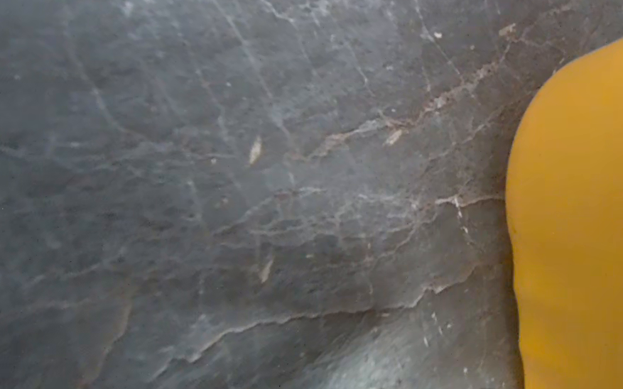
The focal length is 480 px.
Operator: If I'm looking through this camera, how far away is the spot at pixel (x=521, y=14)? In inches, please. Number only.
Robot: 5
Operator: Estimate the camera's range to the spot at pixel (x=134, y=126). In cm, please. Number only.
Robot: 11
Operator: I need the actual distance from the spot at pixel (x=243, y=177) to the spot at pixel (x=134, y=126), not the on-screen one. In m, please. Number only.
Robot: 0.02
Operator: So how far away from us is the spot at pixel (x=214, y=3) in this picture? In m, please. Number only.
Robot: 0.11
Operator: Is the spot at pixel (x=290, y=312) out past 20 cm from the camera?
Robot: no
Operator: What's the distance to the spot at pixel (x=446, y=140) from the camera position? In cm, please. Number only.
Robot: 12
